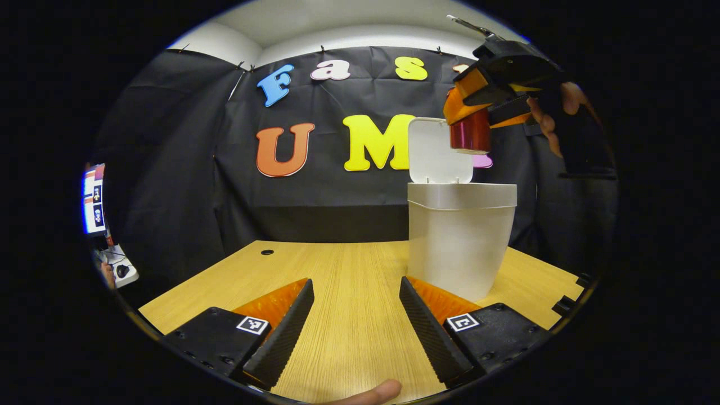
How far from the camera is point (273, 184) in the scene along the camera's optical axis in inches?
28.14

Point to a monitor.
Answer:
[93, 198]

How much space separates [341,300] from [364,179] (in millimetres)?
525

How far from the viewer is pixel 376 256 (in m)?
0.58

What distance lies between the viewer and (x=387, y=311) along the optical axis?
293mm

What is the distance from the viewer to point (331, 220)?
0.72 metres

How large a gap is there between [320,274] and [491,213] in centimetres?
43.0

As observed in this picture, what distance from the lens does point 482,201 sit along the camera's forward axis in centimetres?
22.1

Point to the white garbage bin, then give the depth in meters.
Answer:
(458, 236), 0.237 meters

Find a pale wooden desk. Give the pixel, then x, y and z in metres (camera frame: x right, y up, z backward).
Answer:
[349,276], at (-0.019, -0.210, -0.445)

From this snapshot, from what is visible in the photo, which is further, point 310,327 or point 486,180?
point 486,180

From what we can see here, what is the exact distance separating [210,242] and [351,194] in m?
0.74

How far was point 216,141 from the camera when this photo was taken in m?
0.66

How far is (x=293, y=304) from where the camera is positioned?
0.317ft

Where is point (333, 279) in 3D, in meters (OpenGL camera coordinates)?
(-0.058, -0.213, -0.425)

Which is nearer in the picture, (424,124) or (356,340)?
(356,340)

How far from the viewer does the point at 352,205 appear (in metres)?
0.71

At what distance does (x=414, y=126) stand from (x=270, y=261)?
60.6 cm

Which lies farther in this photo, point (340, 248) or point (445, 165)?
point (340, 248)

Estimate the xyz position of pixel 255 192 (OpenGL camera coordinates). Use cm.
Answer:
(-45.3, 7.2, -71.1)

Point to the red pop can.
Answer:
(471, 135)
